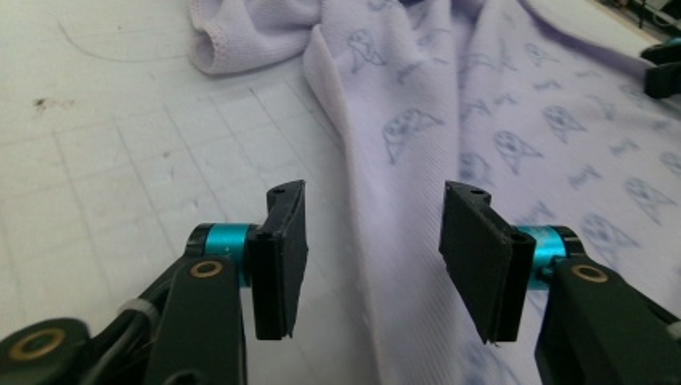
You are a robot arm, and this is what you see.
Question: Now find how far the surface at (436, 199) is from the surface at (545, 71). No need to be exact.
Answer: 184 millimeters

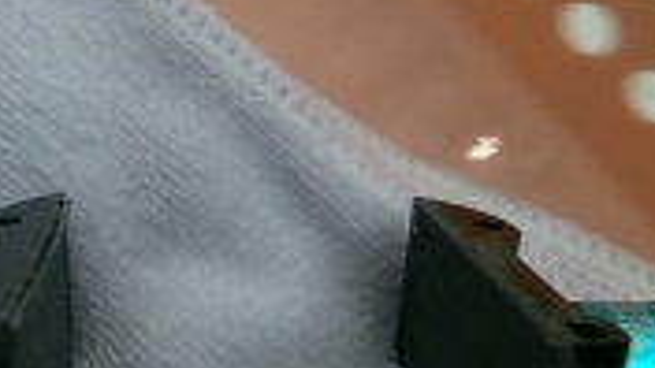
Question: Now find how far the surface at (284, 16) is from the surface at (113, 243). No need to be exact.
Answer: 69 millimeters

